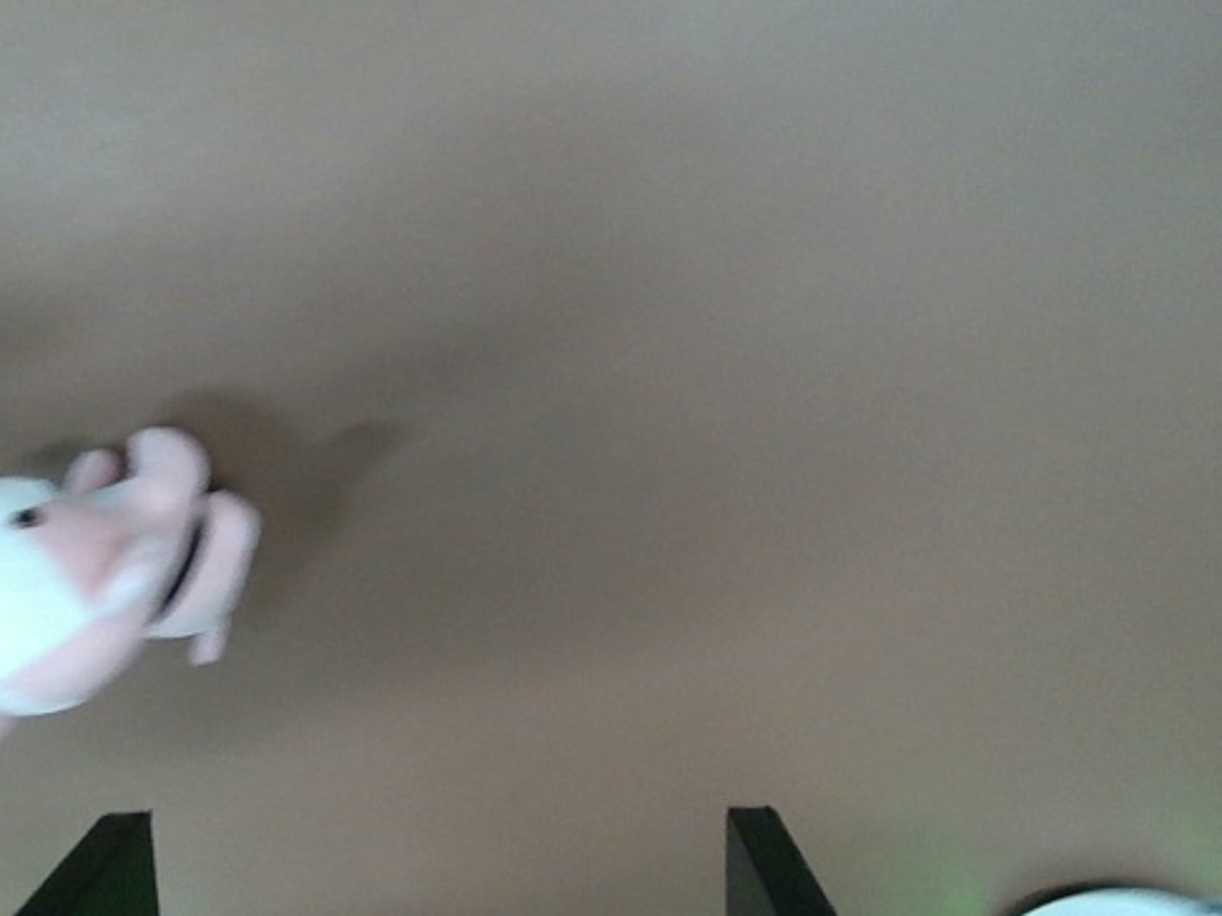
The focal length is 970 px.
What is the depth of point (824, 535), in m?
0.533
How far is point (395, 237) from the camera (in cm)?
49.3
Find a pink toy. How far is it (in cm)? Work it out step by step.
Pixel: (43, 580)
Opposite edges: (47, 483), (121, 667)
Size in the image = √((121 − 47)² + (667 − 483)²) = 198 px
Physical size ≈ 9.7 cm
Distance from the camera = focal length × physical size ÷ size in the image = 970 × 9.7 ÷ 198 = 47.5 cm
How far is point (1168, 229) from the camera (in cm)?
43.9
